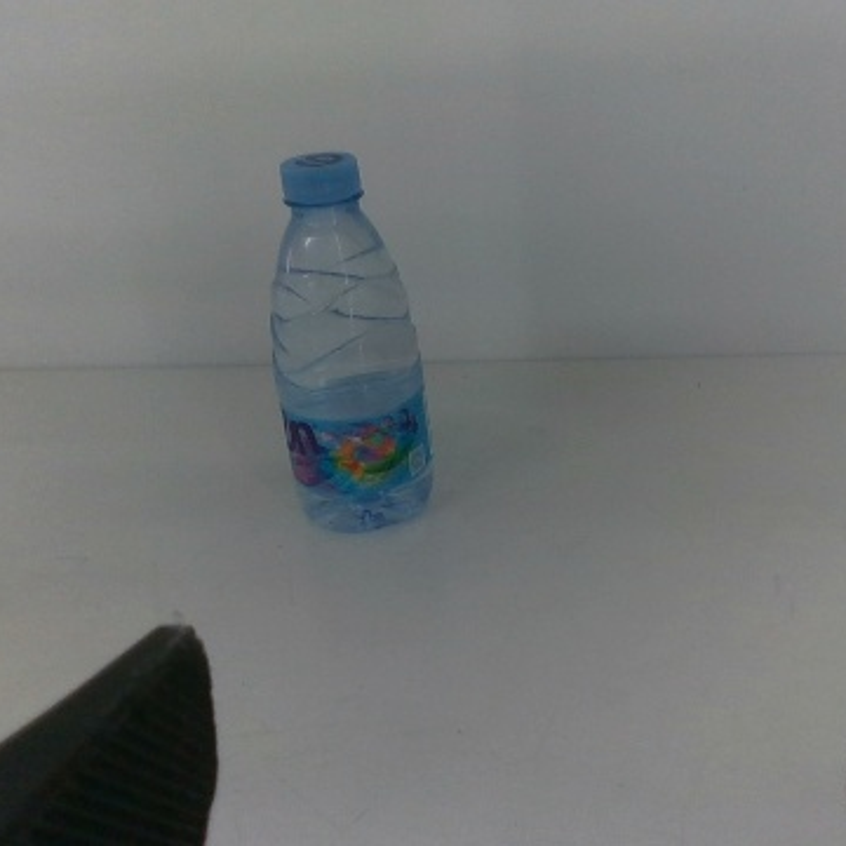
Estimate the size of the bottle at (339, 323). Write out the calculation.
Actual size ≈ 16.4 cm
Edge pixels: (312, 156), (374, 527)
Apparent size = √((374 - 312)² + (527 - 156)²) = 376 px
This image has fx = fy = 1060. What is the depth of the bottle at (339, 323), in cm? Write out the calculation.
Depth = focal length · actual size / apparent size = 1060 · 16.4 / 376 = 46.2 cm
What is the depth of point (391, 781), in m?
0.347
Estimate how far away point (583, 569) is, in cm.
45.0
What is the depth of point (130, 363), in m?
0.689
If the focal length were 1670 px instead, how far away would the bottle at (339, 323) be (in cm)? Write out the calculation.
Depth = focal length · actual size / apparent size = 1670 · 16.4 / 376 = 72.8 cm
